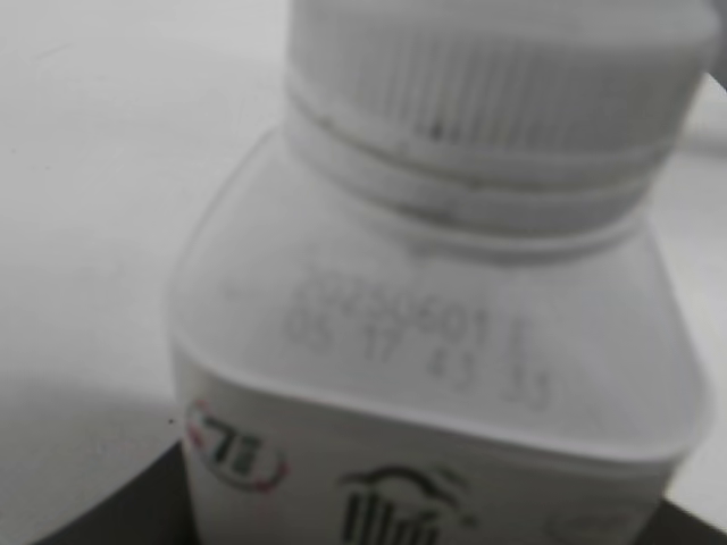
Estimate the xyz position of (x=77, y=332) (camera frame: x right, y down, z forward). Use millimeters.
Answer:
(-86, 22, 168)

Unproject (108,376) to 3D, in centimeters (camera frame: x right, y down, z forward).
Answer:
(-7.3, 3.4, 15.9)

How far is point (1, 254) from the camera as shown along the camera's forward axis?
18.1 cm

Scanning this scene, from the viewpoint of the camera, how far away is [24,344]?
0.530ft

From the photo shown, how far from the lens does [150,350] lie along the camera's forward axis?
16.6 centimetres

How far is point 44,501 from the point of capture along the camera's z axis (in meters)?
0.132

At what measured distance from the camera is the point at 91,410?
0.151 metres

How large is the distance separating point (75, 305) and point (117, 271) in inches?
0.69

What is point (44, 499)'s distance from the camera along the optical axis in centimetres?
13.3

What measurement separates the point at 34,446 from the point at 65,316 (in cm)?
4.2

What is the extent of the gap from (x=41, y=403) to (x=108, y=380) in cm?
1.7

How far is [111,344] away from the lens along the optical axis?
0.545 feet

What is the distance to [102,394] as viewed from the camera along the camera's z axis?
155 mm

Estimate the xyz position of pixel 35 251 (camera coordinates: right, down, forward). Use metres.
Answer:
(-0.109, -0.002, 0.186)

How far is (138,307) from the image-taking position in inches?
6.96

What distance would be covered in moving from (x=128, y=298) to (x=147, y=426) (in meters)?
0.047
